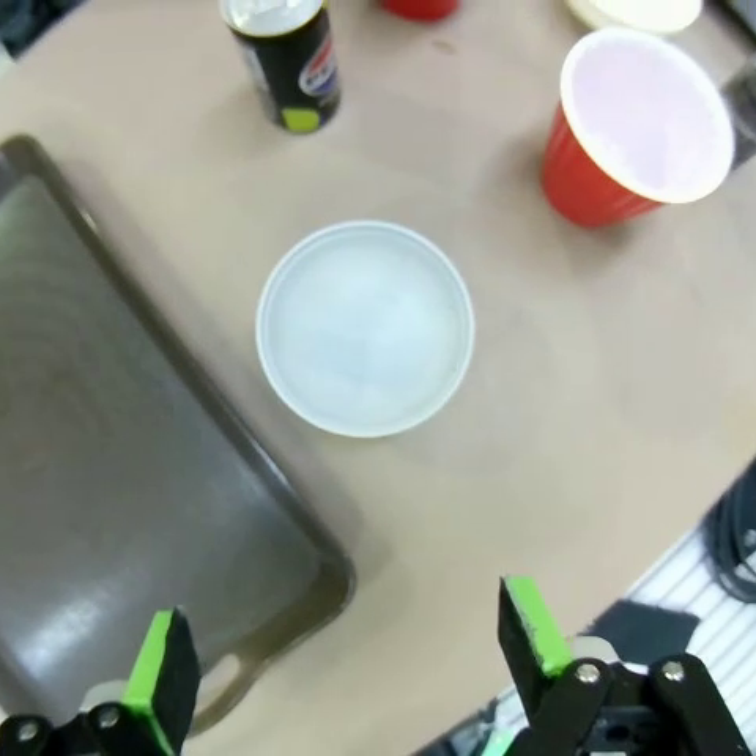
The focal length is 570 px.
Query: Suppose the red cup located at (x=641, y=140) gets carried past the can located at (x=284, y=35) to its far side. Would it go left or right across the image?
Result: left
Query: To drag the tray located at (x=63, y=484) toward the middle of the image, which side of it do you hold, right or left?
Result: right
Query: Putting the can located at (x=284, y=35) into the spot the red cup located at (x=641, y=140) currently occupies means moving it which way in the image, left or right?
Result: right
